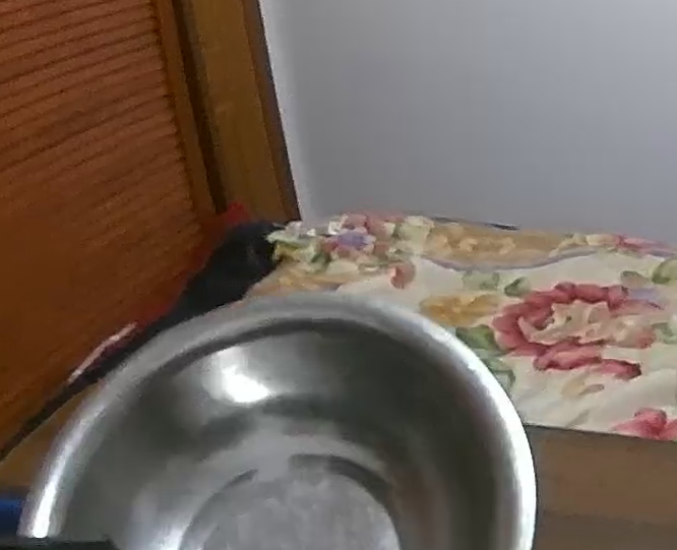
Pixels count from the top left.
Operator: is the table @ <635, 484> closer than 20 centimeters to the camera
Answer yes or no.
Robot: no
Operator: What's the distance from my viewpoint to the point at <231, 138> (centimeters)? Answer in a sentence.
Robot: From the viewpoint of this photo, the point at <231, 138> is 232.7 centimeters away.
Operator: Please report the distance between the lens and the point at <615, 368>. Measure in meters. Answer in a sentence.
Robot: The point at <615, 368> is at a depth of 1.005 meters.
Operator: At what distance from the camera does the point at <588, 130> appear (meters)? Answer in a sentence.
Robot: From the viewpoint of this photo, the point at <588, 130> is 2.060 meters away.
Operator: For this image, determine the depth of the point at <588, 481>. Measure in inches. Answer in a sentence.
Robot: The point at <588, 481> lies at roughly 16.3 inches from the camera.
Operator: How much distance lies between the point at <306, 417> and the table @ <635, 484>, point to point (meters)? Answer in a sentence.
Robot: Measured point to point, the point at <306, 417> and the table @ <635, 484> are 0.281 meters apart.
